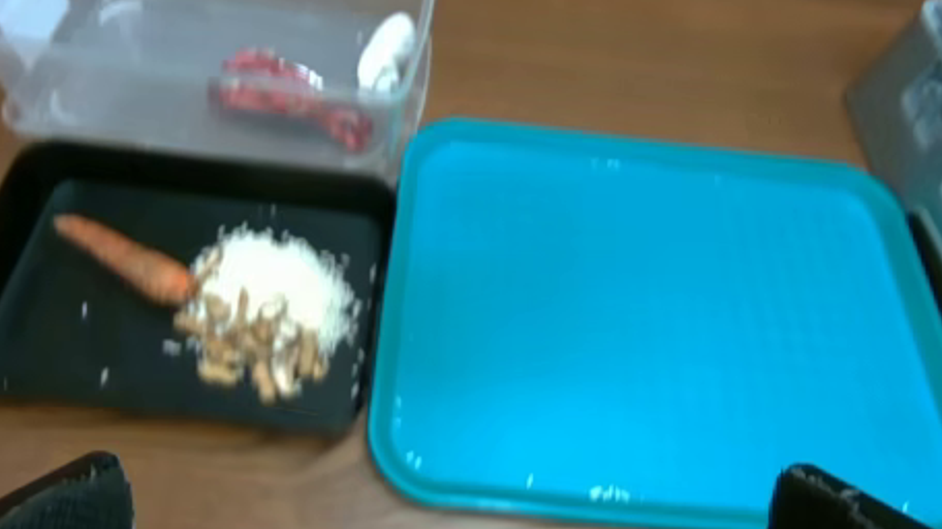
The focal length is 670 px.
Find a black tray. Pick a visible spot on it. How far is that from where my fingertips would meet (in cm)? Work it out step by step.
Where the fingertips would meet: at (446, 489), depth: about 9.5 cm
Black tray: at (11, 344), depth: about 42.8 cm
Forward = object depth - fingertip depth = 42.8 - 9.5 = 33.3 cm
Right of the fingertips: about -28.4 cm
Down from the fingertips: about 2.6 cm
Distance = sqrt(forward^2 + right^2 + down^2) = sqrt(33.3^2 + (-28.4)^2 + 2.6^2) = 43.8 cm
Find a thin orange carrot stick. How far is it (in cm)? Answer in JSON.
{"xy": [149, 269], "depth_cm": 44.0}
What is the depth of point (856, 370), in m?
0.483
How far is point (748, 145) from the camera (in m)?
0.593
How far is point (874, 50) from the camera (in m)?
0.682
